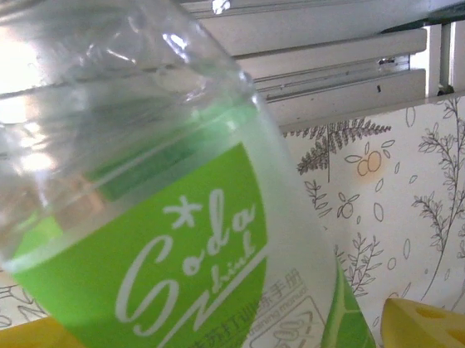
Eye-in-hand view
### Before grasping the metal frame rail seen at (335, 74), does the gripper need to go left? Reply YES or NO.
NO

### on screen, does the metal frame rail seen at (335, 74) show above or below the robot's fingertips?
above

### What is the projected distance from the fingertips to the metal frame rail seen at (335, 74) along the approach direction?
roughly 7.8 cm

